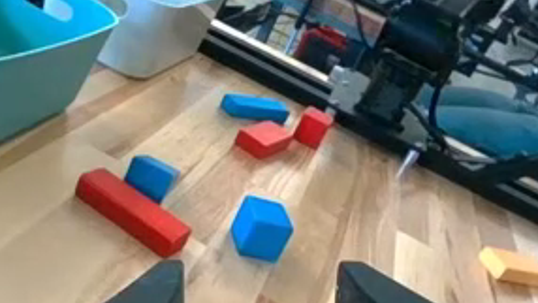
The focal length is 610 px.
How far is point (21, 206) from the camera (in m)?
0.36
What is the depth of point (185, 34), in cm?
63.0
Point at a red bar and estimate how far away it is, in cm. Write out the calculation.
Pixel: (117, 200)
Opposite edges: (83, 176), (181, 246)
Apparent size = sqrt((181 - 83)^2 + (246 - 176)^2) = 120 px
True size: about 7.7 cm
Distance from the camera = focal length * true size / apparent size = 610 * 7.7 / 120 = 39.1 cm
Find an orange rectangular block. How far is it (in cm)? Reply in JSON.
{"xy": [514, 268], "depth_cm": 53.4}
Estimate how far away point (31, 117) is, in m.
0.42
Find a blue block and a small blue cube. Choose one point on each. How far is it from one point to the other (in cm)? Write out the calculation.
Blue block: pixel (149, 174), depth: about 41.1 cm
Small blue cube: pixel (262, 228), depth: about 39.9 cm
Gap across the image: about 8.3 cm
Depth gap = 41.1 - 39.9 = 1.2 cm
Straight-line distance = sqrt(gap across the image^2 + depth gap^2) = sqrt(8.3^2 + 1.2^2) = 8.4 cm
